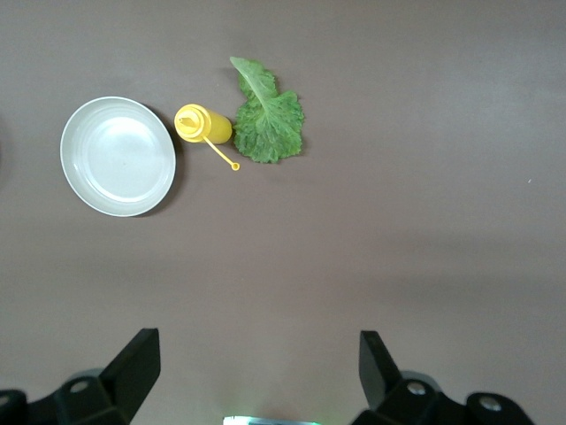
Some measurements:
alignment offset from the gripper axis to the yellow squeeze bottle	Left: 9 centimetres / up: 14 centimetres
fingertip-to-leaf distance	43 centimetres
